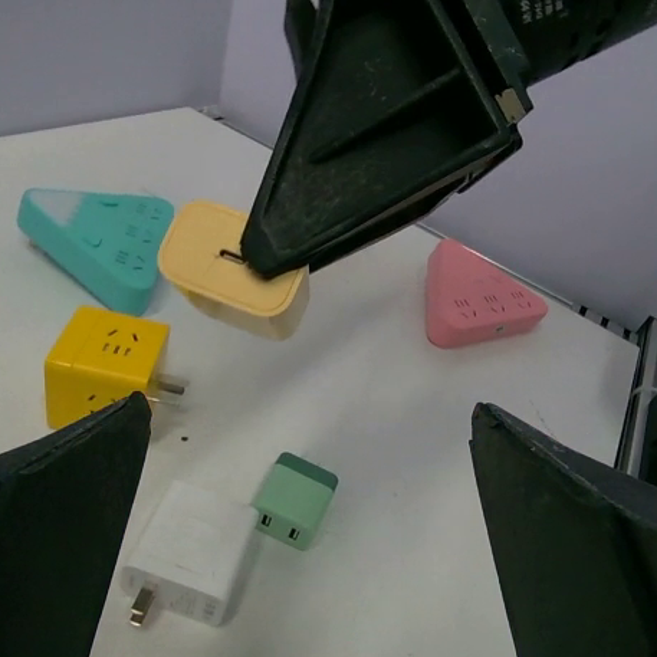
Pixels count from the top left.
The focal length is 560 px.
In a top-to-bottom list of what's in the photo, would the plug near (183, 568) be placed after the socket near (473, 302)? -> yes
First claim: the plug is not nearer the camera than the socket. Second claim: the socket is not nearer the camera than the plug. Which is mistaken, the second claim or the first claim? -> the first claim
Suppose a toss meant for the plug hit the socket instead. Did it go wide to the left or right of the target, as seen by the camera? -> right
From the camera's angle, does the socket head right if it's pushed away from the plug? -> yes
If depth keying removed only the more distant of the socket and the plug, would the plug disappear from the picture? -> no
If you index the photo as a matrix with rows counted from the top, does the plug sit in an earlier row than the socket? -> no
